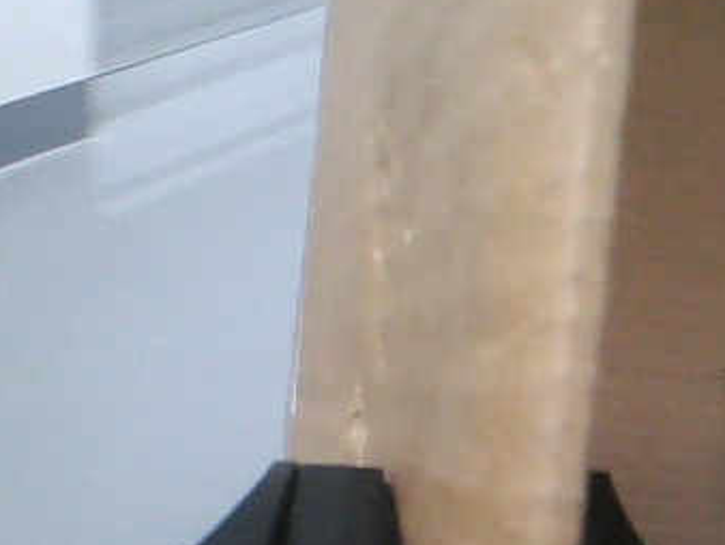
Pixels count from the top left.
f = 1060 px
(1) Given the spot at [558, 385] and the spot at [676, 492], return the one farther from the camera.
Solution: the spot at [676, 492]
(2) Given 100 millimeters, is the spot at [320, 395] nearer the camera than that?
Solution: no
(3) please estimate depth for the spot at [359, 209]
[millimetres] No need to be exact.
Solution: around 156 millimeters
